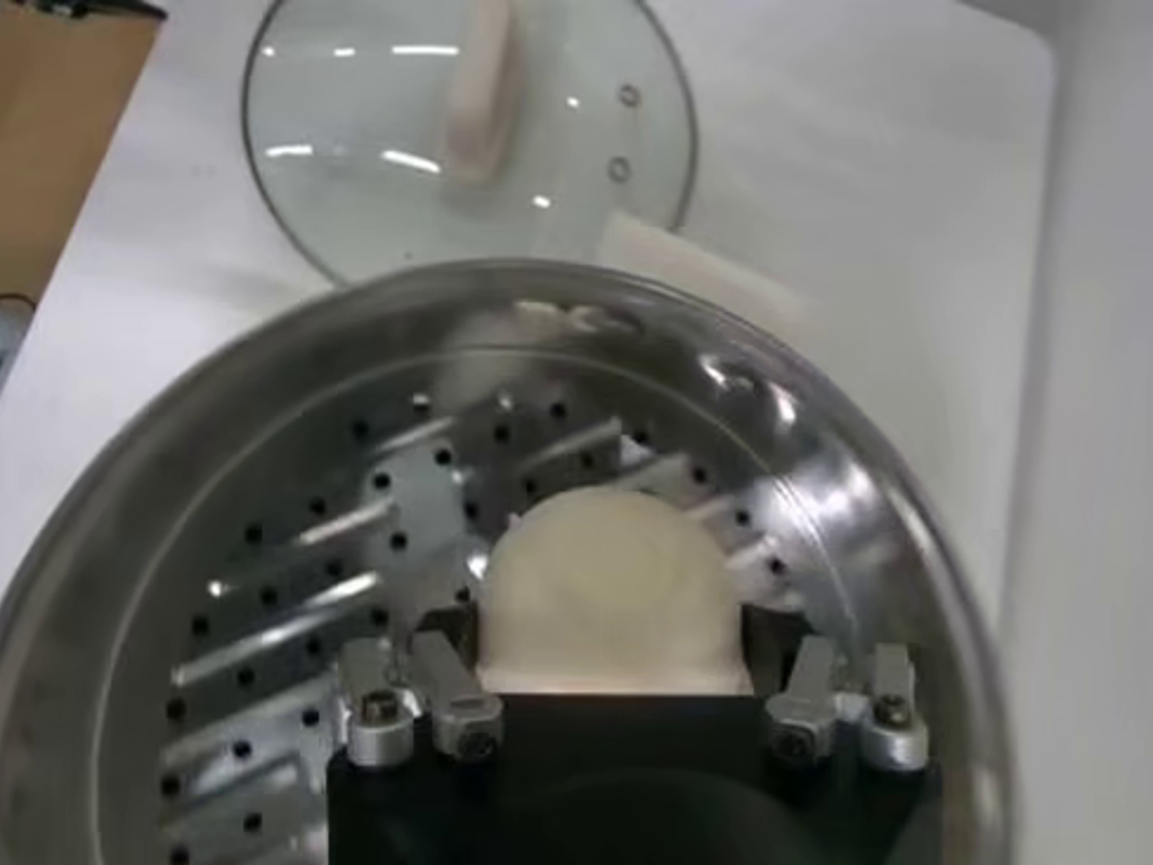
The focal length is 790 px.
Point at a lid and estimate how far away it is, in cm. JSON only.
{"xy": [461, 126], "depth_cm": 48.1}
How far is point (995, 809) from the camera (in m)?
0.242
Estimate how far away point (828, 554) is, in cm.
30.8
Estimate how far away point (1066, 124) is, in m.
0.584
